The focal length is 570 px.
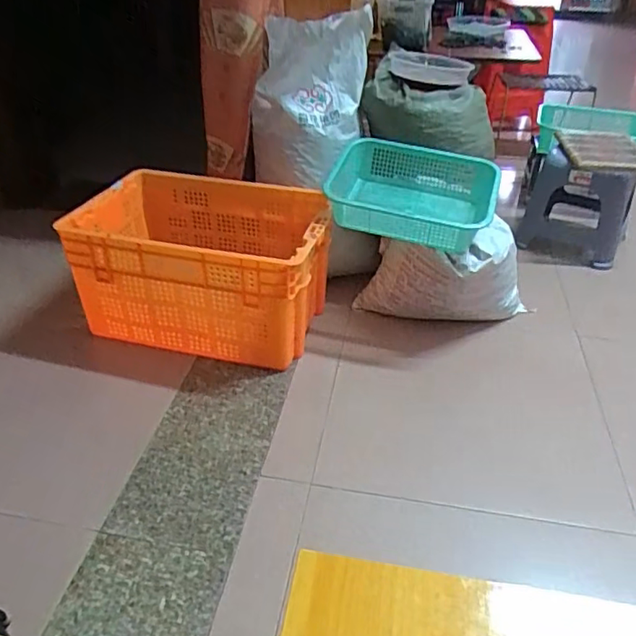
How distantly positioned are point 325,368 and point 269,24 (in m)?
0.84

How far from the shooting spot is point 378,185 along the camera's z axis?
1.54 m

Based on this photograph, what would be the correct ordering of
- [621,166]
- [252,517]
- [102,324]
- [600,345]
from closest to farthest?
[252,517]
[102,324]
[600,345]
[621,166]

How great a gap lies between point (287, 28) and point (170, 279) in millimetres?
638

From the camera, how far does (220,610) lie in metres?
0.92

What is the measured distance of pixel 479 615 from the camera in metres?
0.39

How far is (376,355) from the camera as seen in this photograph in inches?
57.95

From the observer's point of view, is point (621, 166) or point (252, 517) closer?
point (252, 517)

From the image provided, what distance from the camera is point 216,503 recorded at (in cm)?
106.6

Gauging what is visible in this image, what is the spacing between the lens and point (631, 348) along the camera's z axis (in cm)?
162.1

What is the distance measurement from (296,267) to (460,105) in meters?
0.77

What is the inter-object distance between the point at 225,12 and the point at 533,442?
126.4cm

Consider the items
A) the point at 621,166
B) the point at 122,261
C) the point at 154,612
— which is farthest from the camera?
the point at 621,166

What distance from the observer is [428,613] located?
0.39m

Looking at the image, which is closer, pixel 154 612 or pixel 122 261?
pixel 154 612

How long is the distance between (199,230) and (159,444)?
2.190 ft

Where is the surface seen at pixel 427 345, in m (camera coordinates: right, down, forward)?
(0.292, 0.072, 1.515)

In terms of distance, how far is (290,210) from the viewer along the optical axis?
1512 mm

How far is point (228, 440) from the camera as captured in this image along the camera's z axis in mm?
1192

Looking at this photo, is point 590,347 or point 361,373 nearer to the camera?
point 361,373

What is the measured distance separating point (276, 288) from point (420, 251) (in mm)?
397

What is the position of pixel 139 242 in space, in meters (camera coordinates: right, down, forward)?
(-0.388, -0.164, 1.235)

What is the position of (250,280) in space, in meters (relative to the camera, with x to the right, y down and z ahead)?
(-0.145, -0.081, 1.218)
